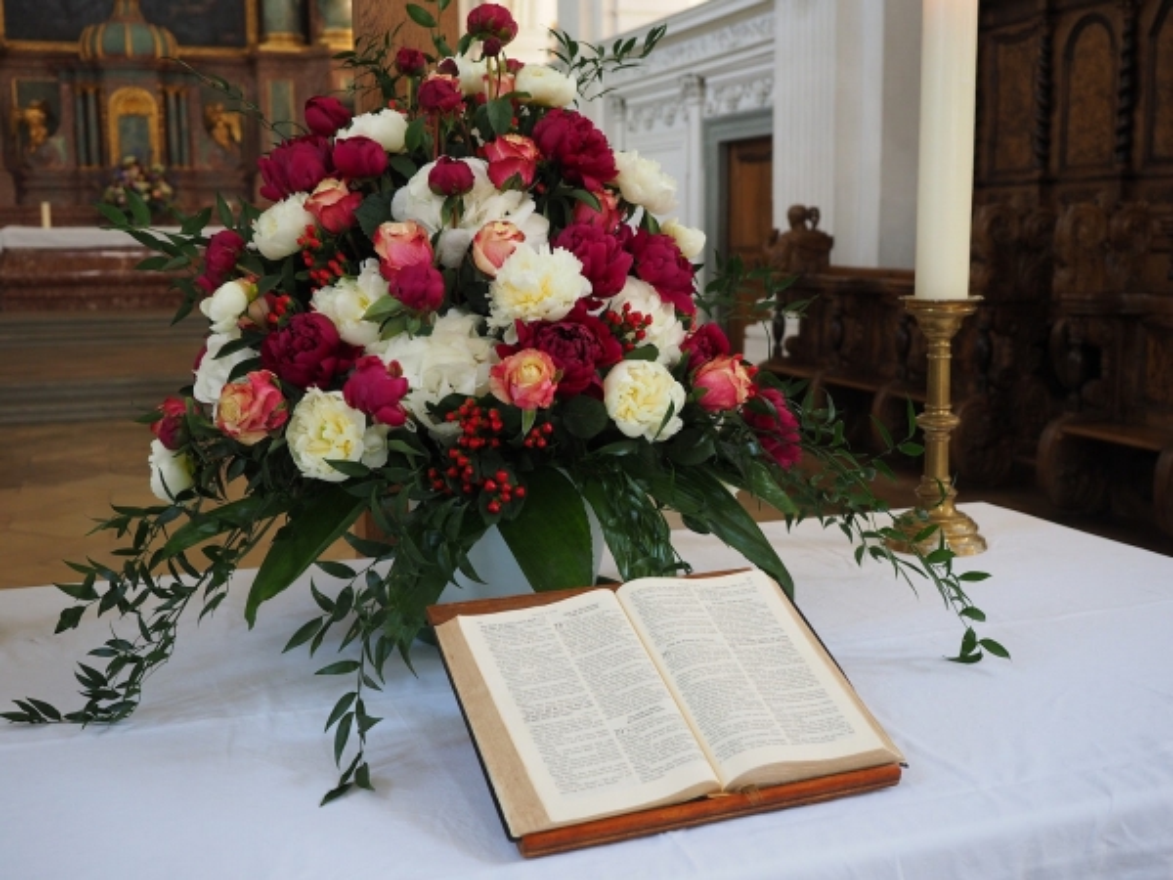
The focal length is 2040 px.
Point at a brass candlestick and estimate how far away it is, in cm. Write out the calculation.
Position in the image: (941, 429)
Edges: (937, 300), (956, 554)
Size in the image = √((956 − 937)² + (554 − 300)²) = 255 px
True size ≈ 28.5 cm
Depth = focal length × true size / size in the image = 2040 × 28.5 / 255 = 228.0 cm
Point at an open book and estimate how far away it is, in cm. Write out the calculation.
Position in the image: (651, 701)
Edges: (460, 697), (859, 701)
Size in the image = √((859 − 460)² + (701 − 697)²) = 399 px
True size ≈ 31.6 cm
Depth = focal length × true size / size in the image = 2040 × 31.6 / 399 = 161.6 cm
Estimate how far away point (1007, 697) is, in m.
1.787
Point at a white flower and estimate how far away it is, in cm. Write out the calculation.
Position in the image: (472, 212)
Edges: (391, 204), (548, 221)
Size in the image = √((548 − 391)² + (221 − 204)²) = 158 px
True size ≈ 13.9 cm
Depth = focal length × true size / size in the image = 2040 × 13.9 / 158 = 179.5 cm
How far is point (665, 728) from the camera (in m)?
1.589
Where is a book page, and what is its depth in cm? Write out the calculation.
Position in the image: (753, 679)
Edges: (642, 579), (857, 767)
Size in the image = √((857 − 642)² + (767 − 579)²) = 286 px
True size ≈ 23.1 cm
Depth = focal length × true size / size in the image = 2040 × 23.1 / 286 = 164.8 cm
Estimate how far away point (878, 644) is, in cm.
193.6
